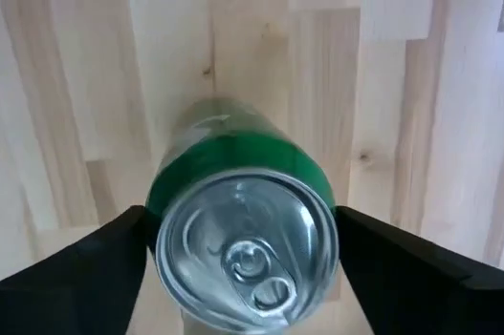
**Question:** Are my fingertips within 50 millimetres of the green can seen at <241, 181>? Reply YES or NO.
**Answer:** YES

